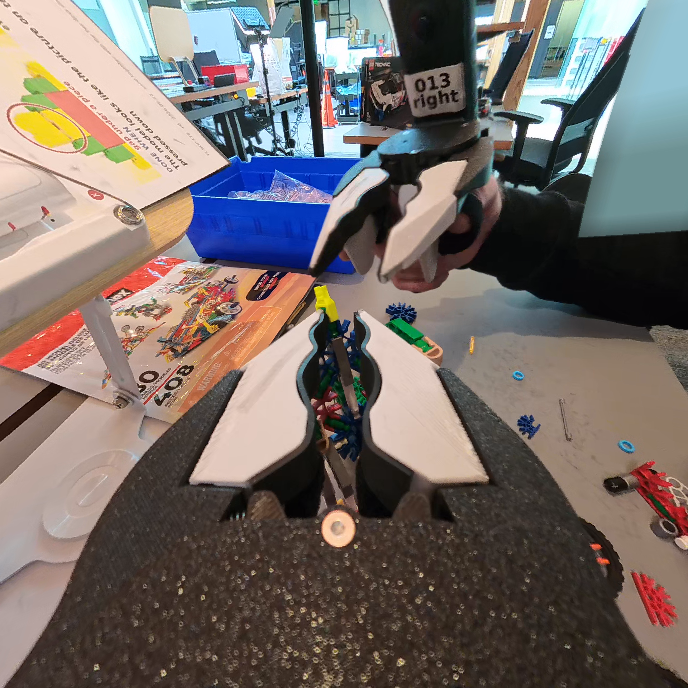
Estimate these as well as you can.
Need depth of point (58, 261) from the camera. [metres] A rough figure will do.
0.12 metres
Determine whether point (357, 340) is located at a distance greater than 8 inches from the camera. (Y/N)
N
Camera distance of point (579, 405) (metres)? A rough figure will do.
0.26 metres
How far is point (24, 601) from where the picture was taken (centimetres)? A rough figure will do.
18 centimetres
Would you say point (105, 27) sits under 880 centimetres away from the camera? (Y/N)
Y
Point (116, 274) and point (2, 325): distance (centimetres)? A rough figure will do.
5 centimetres
